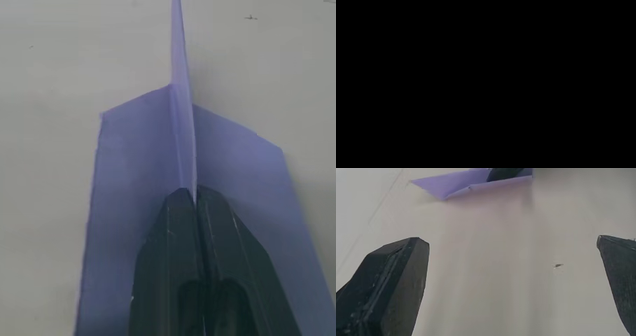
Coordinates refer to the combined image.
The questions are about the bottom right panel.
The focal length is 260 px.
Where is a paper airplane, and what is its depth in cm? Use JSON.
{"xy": [471, 183], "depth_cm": 30.8}
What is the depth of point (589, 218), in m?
0.273
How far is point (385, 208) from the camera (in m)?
0.317
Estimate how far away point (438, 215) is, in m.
0.296
